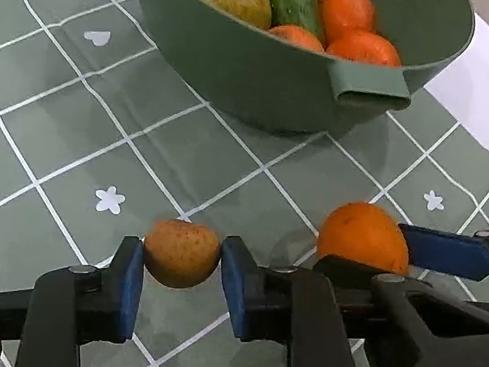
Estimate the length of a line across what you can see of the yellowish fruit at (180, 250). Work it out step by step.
Real size ≈ 2.1 cm
Edges: (173, 288), (187, 221)
Size in pixels = √((187 - 173)² + (288 - 221)²) = 68 px
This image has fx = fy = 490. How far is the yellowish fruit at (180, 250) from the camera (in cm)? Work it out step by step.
Depth = focal length · real size / size in pixels = 490 · 2.1 / 68 = 15.1 cm
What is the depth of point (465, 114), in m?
0.30
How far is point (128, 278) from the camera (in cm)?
11.6
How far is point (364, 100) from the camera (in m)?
0.18
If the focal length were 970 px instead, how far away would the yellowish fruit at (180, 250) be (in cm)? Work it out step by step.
Depth = focal length · real size / size in pixels = 970 · 2.1 / 68 = 30.0 cm
